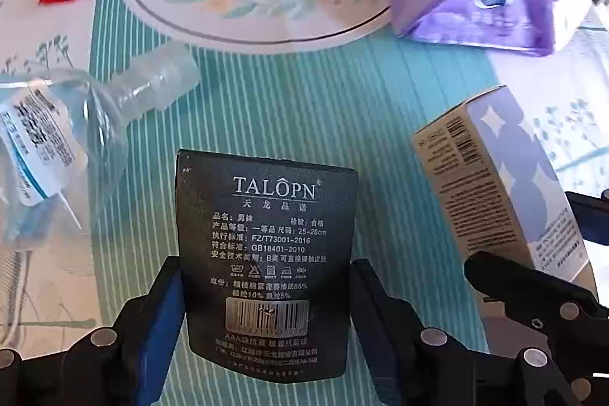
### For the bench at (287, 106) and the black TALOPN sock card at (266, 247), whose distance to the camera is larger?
bench

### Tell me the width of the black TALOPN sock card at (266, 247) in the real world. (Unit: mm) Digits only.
54

